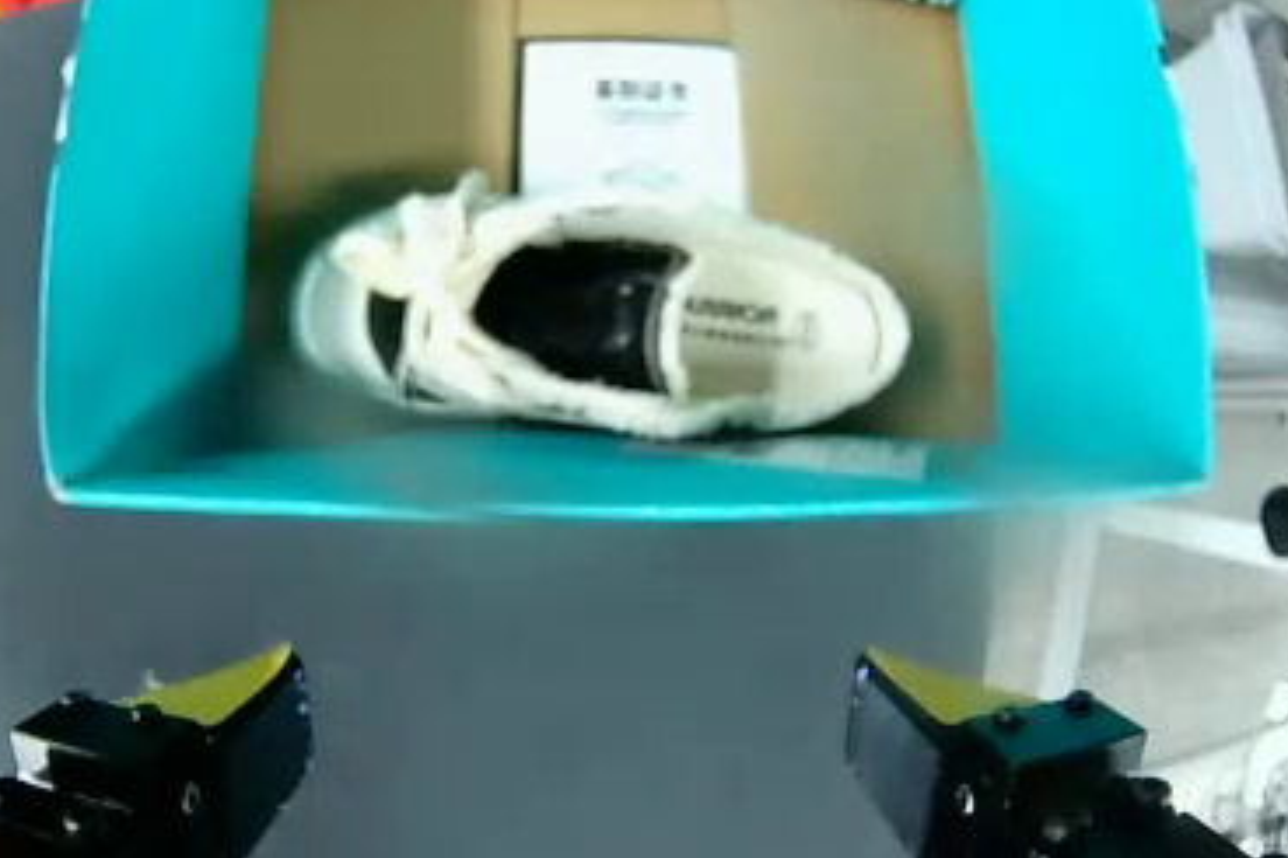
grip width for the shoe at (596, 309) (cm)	8.4
